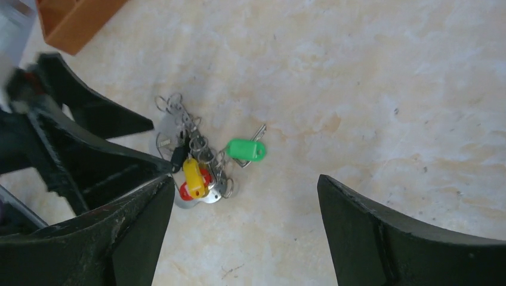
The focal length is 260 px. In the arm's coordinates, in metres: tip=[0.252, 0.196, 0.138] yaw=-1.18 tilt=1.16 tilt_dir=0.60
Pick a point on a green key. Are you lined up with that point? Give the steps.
Green key: pixel (244, 149)
Spot straight below the gripper: (300, 192)
Error right in the picture: about -0.057 m
Error up in the picture: about 0.047 m
Picture right, in the arm's axes = (cos(yaw), sin(yaw)) = (cos(-1.18), sin(-1.18)) = (0.381, -0.925)
Picture up, in the arm's axes = (-sin(yaw), cos(yaw)) = (0.925, 0.381)
Move = error right * picture right + error up * picture up = -0.057 * (0.381, -0.925) + 0.047 * (0.925, 0.381) = (0.022, 0.071) m
New position = tip + move = (0.252, 0.196) + (0.022, 0.071) = (0.274, 0.267) m
Length of the move = sqrt(0.022^2 + 0.071^2) = 0.074 m
Lined up (within 0.02 m)? 0.074 >= 0.02, so no
